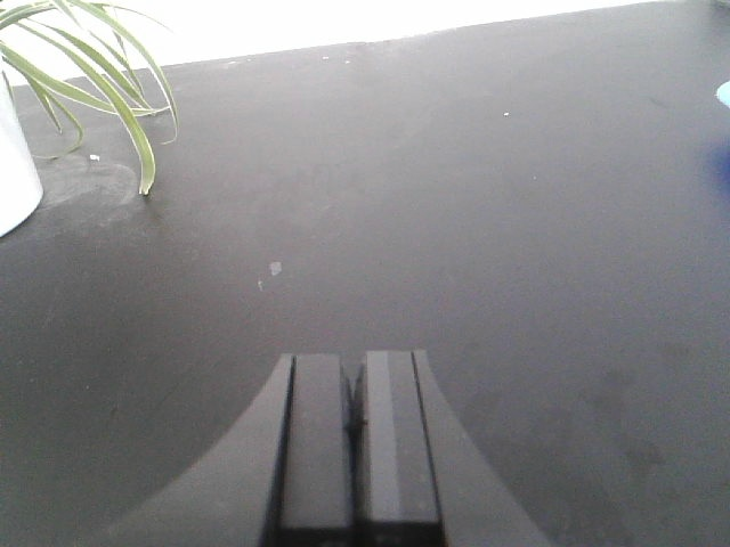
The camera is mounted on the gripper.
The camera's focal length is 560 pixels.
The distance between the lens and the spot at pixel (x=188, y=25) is 0.761 meters.
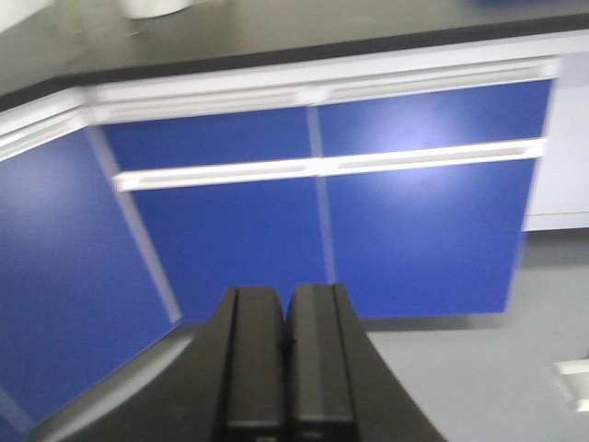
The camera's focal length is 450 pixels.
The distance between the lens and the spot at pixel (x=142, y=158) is 0.850 meters.
